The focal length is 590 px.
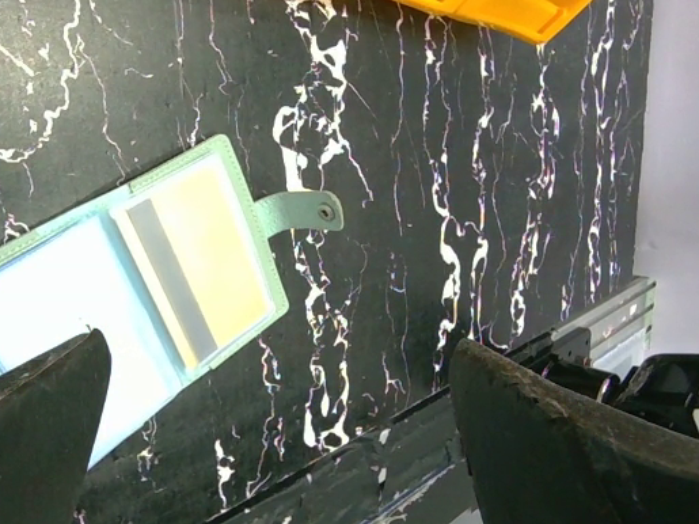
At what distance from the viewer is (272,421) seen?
335 millimetres

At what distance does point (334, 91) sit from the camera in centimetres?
33.6

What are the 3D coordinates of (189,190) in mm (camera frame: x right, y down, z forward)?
(-74, -33, 263)

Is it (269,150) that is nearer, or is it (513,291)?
(269,150)

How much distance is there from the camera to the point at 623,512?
76 millimetres

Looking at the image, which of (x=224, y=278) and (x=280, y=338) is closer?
(x=224, y=278)

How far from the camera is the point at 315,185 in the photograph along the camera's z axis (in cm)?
33.5

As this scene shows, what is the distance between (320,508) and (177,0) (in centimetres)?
30.8

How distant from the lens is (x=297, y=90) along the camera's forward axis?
0.316 metres

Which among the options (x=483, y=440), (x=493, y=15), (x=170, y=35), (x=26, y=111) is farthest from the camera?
(x=493, y=15)

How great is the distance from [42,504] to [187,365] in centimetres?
17.7

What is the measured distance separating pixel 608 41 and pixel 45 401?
24.58 inches

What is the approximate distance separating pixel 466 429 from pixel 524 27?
0.343 m

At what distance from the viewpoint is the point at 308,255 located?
0.338 m

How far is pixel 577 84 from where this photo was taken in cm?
55.9

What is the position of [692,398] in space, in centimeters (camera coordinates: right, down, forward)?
(25.6, 10.3, 46.6)

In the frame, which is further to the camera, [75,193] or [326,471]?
[326,471]

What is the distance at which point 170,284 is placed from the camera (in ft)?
0.866

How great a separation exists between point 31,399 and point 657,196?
0.776 metres

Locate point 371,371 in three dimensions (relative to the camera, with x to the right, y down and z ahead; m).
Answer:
(0.014, 0.073, 0.396)

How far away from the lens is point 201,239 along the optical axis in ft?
0.895

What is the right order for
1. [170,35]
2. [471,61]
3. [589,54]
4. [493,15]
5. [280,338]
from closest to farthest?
[170,35] < [280,338] < [493,15] < [471,61] < [589,54]

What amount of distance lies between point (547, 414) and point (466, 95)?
0.368 metres
